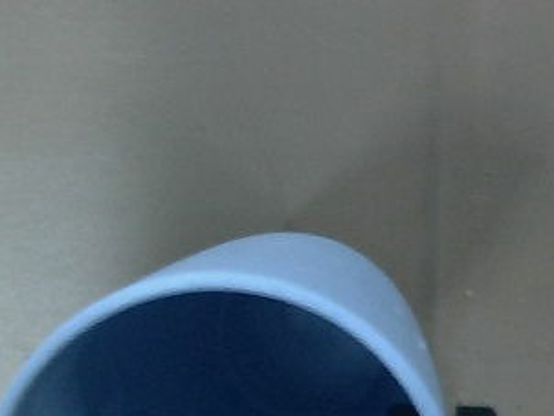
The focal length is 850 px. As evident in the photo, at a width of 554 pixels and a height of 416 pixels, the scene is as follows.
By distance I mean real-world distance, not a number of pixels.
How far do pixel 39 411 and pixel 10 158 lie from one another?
0.356 feet

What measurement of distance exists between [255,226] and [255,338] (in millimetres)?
32

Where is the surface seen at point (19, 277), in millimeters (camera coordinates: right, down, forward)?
(-74, 20, 262)

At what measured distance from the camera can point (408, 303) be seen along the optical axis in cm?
25.0

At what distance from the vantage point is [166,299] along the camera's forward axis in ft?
0.705

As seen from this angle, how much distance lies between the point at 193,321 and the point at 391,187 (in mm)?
67

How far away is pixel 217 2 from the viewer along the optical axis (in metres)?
0.247

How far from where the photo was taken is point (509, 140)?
242 mm

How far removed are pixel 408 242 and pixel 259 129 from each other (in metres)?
0.055

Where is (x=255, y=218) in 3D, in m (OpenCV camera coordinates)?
(-0.006, 0.003, 0.252)

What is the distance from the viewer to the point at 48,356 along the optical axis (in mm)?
154

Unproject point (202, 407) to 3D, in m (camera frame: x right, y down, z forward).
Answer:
(-0.019, 0.052, 0.232)

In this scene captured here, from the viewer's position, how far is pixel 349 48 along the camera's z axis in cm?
24.4

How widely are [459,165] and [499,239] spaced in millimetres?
25

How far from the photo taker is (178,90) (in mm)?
251

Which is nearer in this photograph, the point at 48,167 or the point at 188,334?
the point at 188,334

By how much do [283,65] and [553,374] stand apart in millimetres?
121

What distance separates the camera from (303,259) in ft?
0.632

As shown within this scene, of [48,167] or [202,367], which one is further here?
[48,167]

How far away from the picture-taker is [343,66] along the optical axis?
24.5cm
